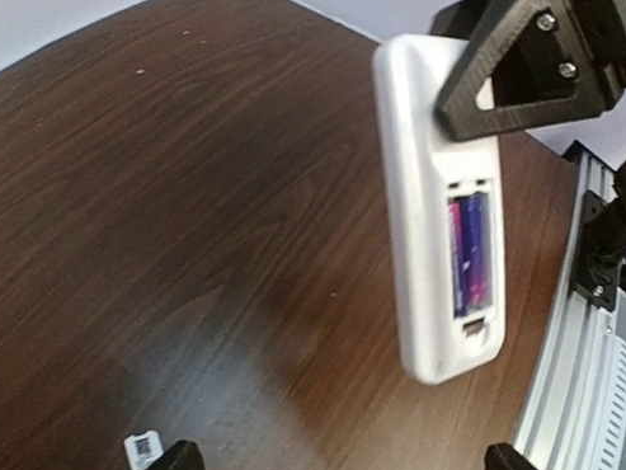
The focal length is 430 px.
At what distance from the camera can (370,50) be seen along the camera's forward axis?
604 mm

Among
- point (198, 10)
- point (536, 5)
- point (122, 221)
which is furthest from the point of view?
point (198, 10)

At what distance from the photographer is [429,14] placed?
0.626 meters

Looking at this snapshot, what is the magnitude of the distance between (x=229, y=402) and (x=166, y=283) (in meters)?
0.105

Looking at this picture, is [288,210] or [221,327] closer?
[221,327]

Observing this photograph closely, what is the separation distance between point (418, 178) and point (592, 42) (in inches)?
3.84

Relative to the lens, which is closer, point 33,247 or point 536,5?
point 536,5

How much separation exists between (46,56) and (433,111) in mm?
544

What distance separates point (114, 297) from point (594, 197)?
1.989ft

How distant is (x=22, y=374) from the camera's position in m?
0.253

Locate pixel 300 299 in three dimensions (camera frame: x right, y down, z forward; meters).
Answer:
(-0.010, 0.051, 0.340)

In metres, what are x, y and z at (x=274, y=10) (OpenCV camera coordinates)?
(-0.065, -0.359, 0.621)

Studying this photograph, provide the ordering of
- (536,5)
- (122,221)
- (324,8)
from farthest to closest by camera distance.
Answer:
(324,8), (122,221), (536,5)

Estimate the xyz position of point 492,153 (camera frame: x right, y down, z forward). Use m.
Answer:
(0.066, -0.031, 0.147)

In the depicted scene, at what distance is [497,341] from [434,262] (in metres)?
0.049

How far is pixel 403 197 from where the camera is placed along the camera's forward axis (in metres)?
0.142

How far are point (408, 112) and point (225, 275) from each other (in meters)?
0.238

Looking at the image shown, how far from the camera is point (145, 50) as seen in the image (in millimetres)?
495

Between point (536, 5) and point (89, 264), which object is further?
point (89, 264)

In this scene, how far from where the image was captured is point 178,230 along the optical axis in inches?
13.90

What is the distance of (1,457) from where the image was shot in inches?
8.47

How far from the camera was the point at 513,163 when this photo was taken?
1.715 feet

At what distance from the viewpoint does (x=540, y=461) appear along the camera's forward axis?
0.293 m
